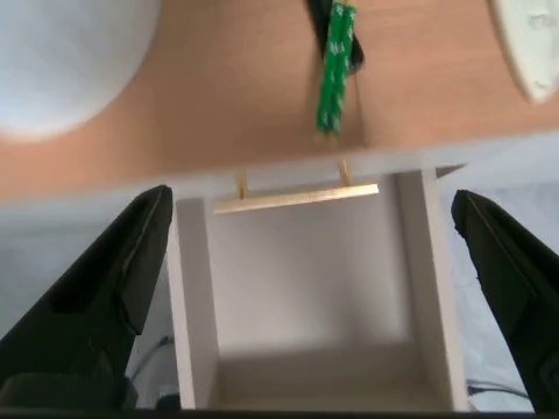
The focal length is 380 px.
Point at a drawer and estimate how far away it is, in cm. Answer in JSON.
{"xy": [313, 286], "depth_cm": 60.3}
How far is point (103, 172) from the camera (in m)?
0.21
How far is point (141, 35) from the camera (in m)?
0.20
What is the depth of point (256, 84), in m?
0.21
